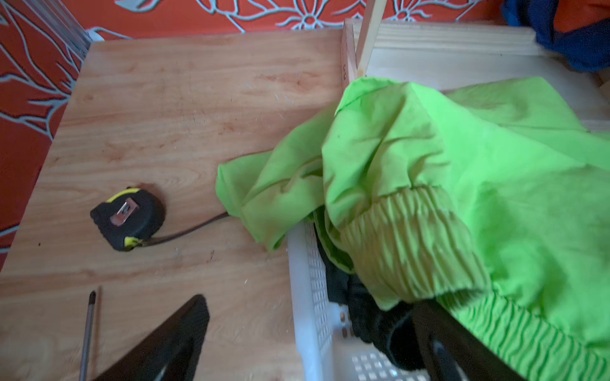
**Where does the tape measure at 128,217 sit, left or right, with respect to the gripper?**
left

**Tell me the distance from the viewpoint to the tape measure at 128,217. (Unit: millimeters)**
276 mm

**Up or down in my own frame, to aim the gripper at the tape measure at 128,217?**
down

